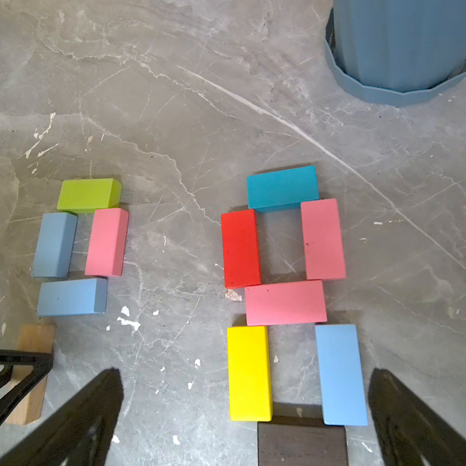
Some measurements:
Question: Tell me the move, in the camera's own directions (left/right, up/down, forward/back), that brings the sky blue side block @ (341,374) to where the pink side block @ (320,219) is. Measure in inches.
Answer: 0.2 left, 4.0 up, 1.1 forward

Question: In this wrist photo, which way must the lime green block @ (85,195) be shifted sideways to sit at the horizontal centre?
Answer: right

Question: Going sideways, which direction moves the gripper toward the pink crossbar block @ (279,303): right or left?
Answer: right

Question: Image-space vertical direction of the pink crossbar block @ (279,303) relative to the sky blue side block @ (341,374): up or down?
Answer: up

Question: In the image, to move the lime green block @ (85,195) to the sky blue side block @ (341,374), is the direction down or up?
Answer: down

